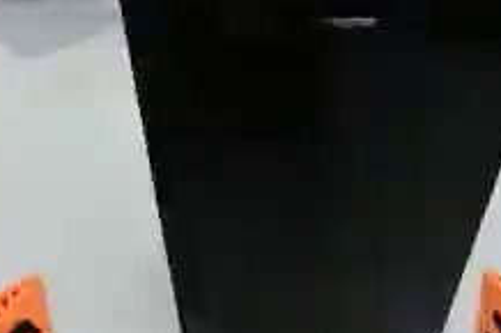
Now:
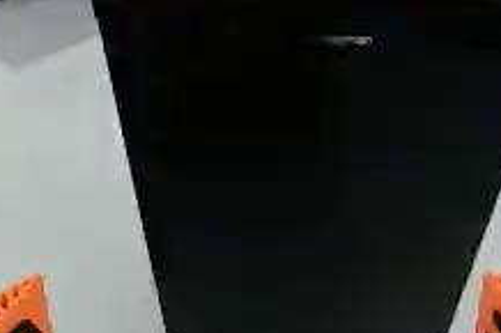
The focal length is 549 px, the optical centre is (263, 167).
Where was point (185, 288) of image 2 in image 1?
[196, 264]
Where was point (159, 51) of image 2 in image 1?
[176, 32]
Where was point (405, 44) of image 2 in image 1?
[408, 27]
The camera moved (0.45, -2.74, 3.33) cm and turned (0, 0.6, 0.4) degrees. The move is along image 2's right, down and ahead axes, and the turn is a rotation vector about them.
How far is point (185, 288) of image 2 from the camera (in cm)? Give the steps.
Match in image 1: (196, 264)
Lens distortion: small
Corrected for the turn = (196, 264) rotated by (0, -0.6, -0.4) degrees = (191, 265)
Disparity in y = 265 − 288 = -23 px
Pixels from centre = 265 − 167 = 98 px
Depth = (focal length × move down − pixels from centre × move ahead) / disparity = (549 × (-2.74) − 98 × 3.33) / (-23) = (-1504.26 − 326.34) / (-23) = -1830.6 / (-23) = 79.6 cm
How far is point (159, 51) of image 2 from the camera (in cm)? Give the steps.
Match in image 1: (176, 32)
Lens distortion: small
Corrected for the turn = (176, 32) rotated by (0, -0.6, -0.4) degrees = (169, 32)
Disparity in y = 32 − 51 = -19 px
Pixels from centre = 32 − 167 = -135 px
Depth = (focal length × move down − pixels from centre × move ahead) / disparity = (549 × (-2.74) − (-135) × 3.33) / (-19) = (-1504.26 − (-449.55)) / (-19) = -1054.71 / (-19) = 55.5 cm
